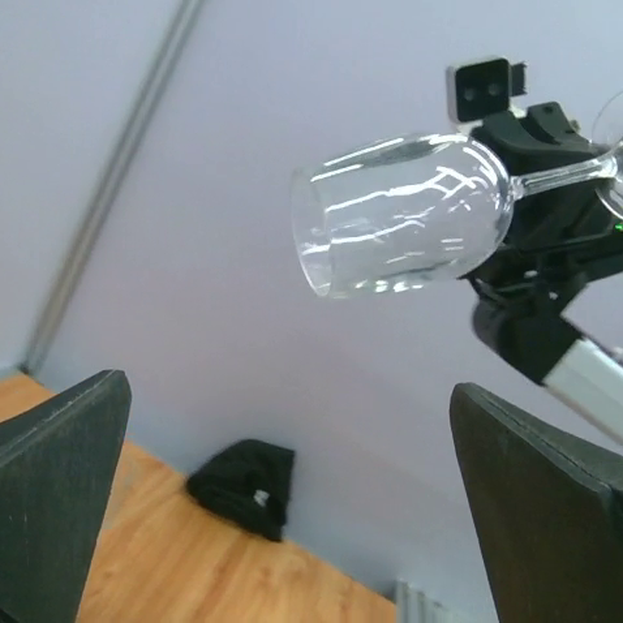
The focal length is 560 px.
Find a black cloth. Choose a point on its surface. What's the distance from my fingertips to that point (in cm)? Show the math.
Where the fingertips would meet: pixel (286, 386), depth ≈ 14.9 cm
Black cloth: pixel (239, 486), depth ≈ 83.9 cm
Forward = object depth - fingertip depth = 83.9 - 14.9 = 69.0 cm
Right of the fingertips ≈ -7.4 cm
Down from the fingertips ≈ 23.6 cm
Total distance = √(forward² + right² + down²) = √(69.0² + (-7.4)² + 23.6²) = 73.3 cm
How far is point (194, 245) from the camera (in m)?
0.92
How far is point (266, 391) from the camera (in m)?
0.93
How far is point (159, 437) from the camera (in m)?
0.97
